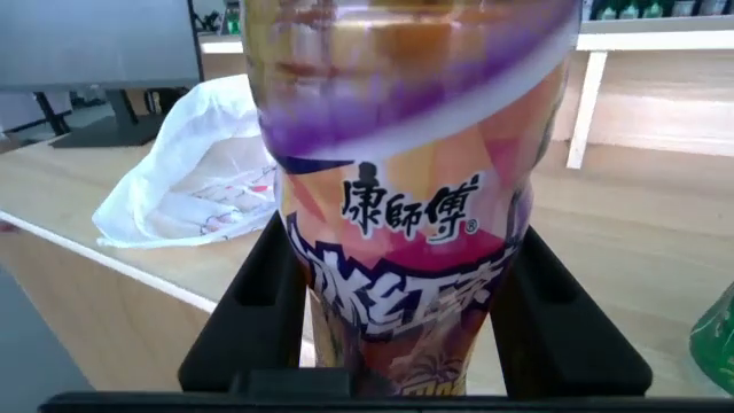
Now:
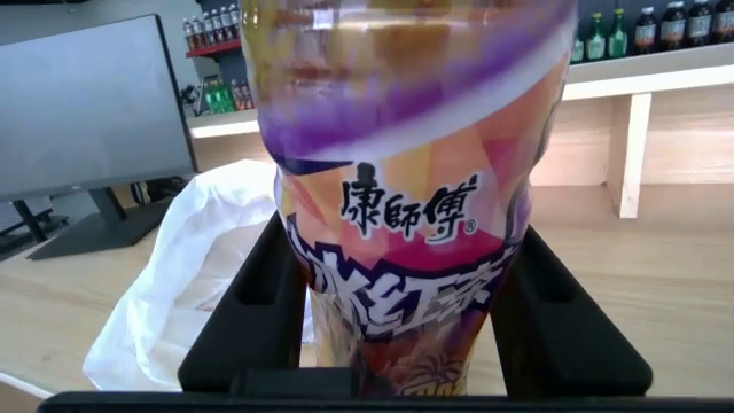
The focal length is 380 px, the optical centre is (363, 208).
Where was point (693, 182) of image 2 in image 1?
[642, 147]
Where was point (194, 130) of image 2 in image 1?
[205, 45]
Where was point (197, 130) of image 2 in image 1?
[208, 45]
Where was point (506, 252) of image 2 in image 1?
on the gripper
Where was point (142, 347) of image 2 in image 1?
[140, 212]
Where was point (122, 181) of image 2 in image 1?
[136, 86]
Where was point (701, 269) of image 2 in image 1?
[610, 211]
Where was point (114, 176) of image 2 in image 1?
[129, 79]
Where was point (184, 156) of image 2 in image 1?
[193, 69]
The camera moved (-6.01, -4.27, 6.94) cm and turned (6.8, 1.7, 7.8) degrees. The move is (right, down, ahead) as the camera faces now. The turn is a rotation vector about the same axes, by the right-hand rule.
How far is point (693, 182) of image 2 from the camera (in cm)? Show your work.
Match in image 1: (642, 147)
Lens distortion: small
With the camera's turn undone = (642, 147) rotated by (-6.8, -1.7, -7.8) degrees = (613, 158)
Shift in x = 613 - 693 = -80 px
Pixels from centre = 613 - 363 = 250 px
Depth = (focal length * move right - pixels from centre * move ahead) / shift = (380 * (-6.01) - 250 * 6.94) / (-80) = (-2283.8 - 1735) / (-80) = -4018.8 / (-80) = 50.2 cm
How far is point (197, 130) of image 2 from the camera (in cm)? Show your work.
Match in image 1: (208, 45)
Lens distortion: small
With the camera's turn undone = (208, 45) rotated by (-6.8, -1.7, -7.8) degrees = (184, 116)
Shift in y = 116 - 130 = -14 px
Pixels from centre = 116 - 208 = -92 px
Depth = (focal length * move down - pixels from centre * move ahead) / shift = (380 * (-4.27) - (-92) * 6.94) / (-14) = (-1622.6 - (-638.48)) / (-14) = -984.12 / (-14) = 70.3 cm
